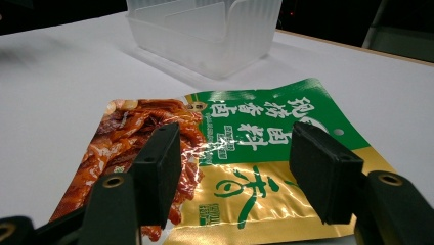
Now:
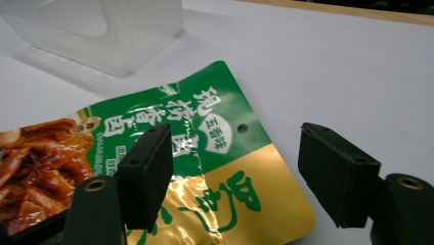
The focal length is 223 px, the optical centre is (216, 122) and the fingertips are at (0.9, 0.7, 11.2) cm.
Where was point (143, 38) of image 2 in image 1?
[243, 53]
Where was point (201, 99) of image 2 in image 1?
[295, 105]
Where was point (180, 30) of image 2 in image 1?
[265, 54]
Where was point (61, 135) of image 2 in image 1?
[175, 109]
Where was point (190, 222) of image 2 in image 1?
[295, 194]
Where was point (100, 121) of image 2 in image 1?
[207, 105]
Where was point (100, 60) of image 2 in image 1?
[204, 62]
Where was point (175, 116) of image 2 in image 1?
[272, 114]
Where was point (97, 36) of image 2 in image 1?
[214, 42]
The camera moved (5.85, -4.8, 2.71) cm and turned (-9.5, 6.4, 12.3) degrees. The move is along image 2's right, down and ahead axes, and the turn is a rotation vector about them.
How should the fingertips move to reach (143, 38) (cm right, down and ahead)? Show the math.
In image 1: (243, 53)
Lens distortion: small
With the camera's turn undone = (243, 53) rotated by (9.5, -6.4, -12.3) degrees = (199, 9)
Shift in x = 199 - 143 = 56 px
Pixels from centre = 199 - 216 = -17 px
Depth = (focal length · move right - pixels from centre · move ahead) / shift = (223 · 5.85 - (-17) · 2.71) / 56 = (1304.55 - (-46.07)) / 56 = 1350.62 / 56 = 24.1 cm
Right of the camera = (x - centre x) · depth / focal length = (143 - 216) · 24.1 / 223 = -7.9 cm
Down from the camera = (y - centre y) · depth / focal length = (38 - 122) · 24.1 / 223 = -9.1 cm
From the fingertips = (right, down, depth) - fingertips = (-7.9, -9.1, 24.1) - (0.9, 0.7, 11.2) = (-8.8, -9.8, 12.9) cm
Between the fingers? no
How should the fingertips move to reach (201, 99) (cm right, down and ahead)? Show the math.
In image 1: (295, 105)
Lens distortion: small
With the camera's turn undone = (295, 105) rotated by (9.5, -6.4, -12.3) degrees = (261, 54)
Shift in x = 261 - 201 = 60 px
Pixels from centre = 261 - 216 = 45 px
Depth = (focal length · move right - pixels from centre · move ahead) / shift = (223 · 5.85 - 45 · 2.71) / 60 = (1304.55 - 121.95) / 60 = 1182.6 / 60 = 19.7 cm
Right of the camera = (x - centre x) · depth / focal length = (201 - 216) · 19.7 / 223 = -1.3 cm
Down from the camera = (y - centre y) · depth / focal length = (99 - 122) · 19.7 / 223 = -2.0 cm
From the fingertips = (right, down, depth) - fingertips = (-1.3, -2.0, 19.7) - (0.9, 0.7, 11.2) = (-2.2, -2.7, 8.5) cm
Between the fingers? no
